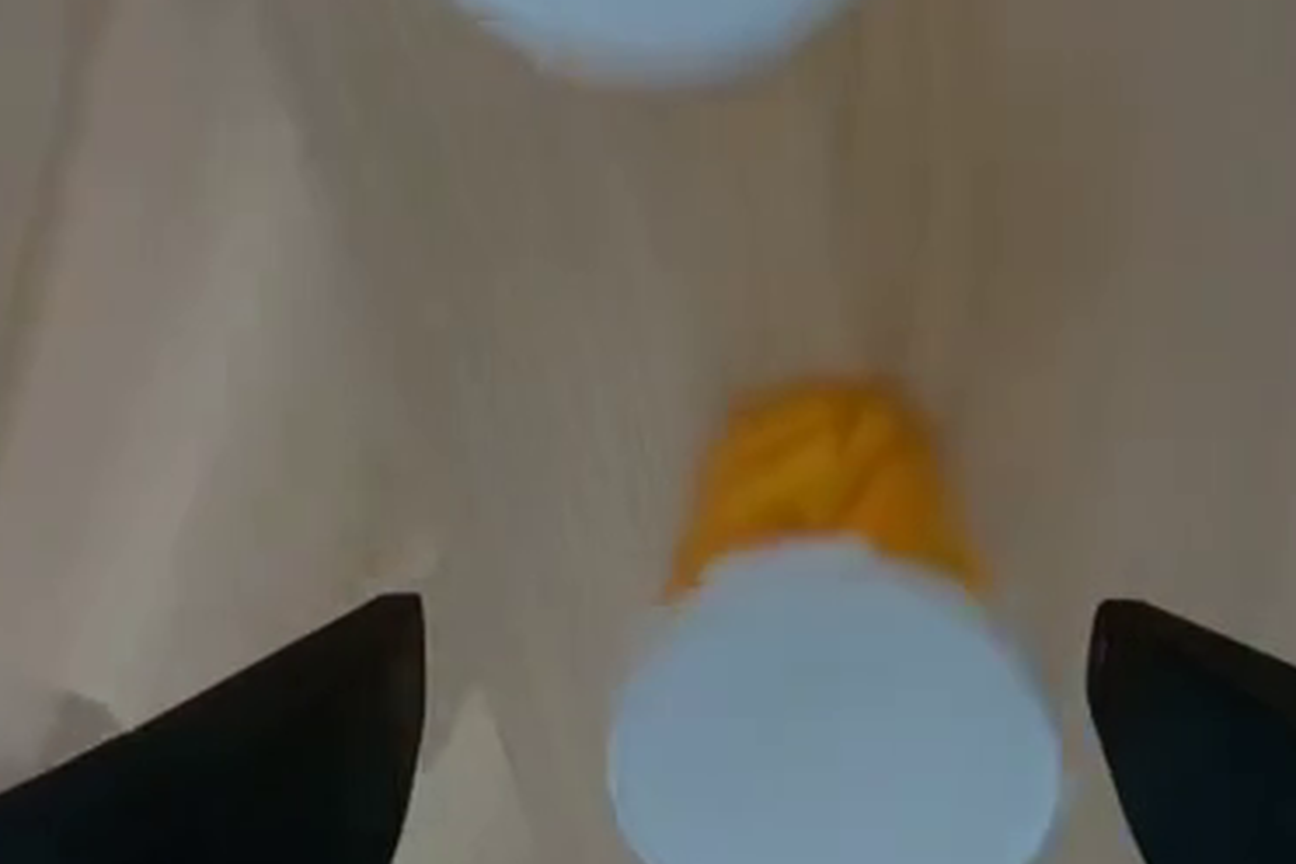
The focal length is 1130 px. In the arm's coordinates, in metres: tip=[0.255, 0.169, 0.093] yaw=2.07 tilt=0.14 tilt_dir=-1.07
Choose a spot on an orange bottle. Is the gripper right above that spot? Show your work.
Orange bottle: at (830, 712)
Going straight down, the gripper lands at: (784, 660)
Offset right in the image ≈ 0.005 m
Offset up in the image ≈ -0.004 m
Image right, in the arm's axes = (cos(yaw), sin(yaw)) = (cos(2.07), sin(2.07)) = (-0.479, 0.878)
Image up, in the arm's axes = (-sin(yaw), cos(yaw)) = (-0.878, -0.479)
Move = offset right × image right + offset up × image up = 0.005 × (-0.479, 0.878) + (-0.004) × (-0.878, -0.479) = (0.001, 0.006) m
Target = tip + move = (0.255, 0.169) + (0.001, 0.006) = (0.256, 0.175) m
Distance to move = √(0.001² + 0.006²) = 0.006 m
Lined up (within 0.02 m)? 0.006 < 0.02, so yes
